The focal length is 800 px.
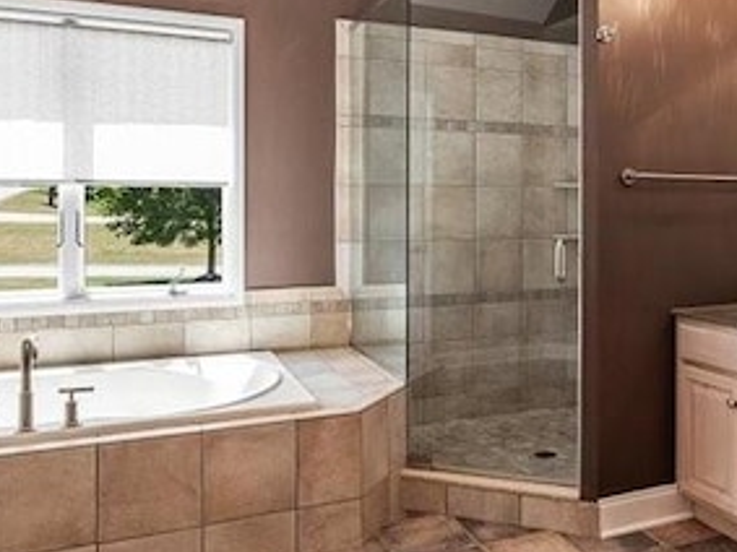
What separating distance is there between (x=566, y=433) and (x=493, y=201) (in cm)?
101

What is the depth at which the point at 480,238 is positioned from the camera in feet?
11.2

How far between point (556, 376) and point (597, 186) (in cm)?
80

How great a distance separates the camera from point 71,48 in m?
3.40

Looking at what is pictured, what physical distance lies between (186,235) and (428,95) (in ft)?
4.03

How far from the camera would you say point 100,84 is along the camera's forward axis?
3.45 meters

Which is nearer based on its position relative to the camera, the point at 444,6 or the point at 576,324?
the point at 576,324

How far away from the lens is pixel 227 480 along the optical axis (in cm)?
267

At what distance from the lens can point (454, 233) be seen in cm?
345

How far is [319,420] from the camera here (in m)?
2.73

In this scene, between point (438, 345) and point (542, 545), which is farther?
point (438, 345)

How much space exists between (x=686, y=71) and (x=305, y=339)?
6.57 ft

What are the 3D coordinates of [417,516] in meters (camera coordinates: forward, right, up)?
(3.01, 0.20, -0.87)

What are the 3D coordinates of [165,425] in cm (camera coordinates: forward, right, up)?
(265, -60, -45)

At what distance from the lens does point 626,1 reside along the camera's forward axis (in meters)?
2.60

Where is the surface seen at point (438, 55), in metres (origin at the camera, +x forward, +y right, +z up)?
(3.39, 0.31, 0.96)

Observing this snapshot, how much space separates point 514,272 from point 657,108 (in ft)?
3.06

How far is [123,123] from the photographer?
11.5 ft

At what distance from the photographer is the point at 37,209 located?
3.51m

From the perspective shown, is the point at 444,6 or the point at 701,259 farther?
the point at 444,6

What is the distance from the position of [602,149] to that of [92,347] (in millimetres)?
2191
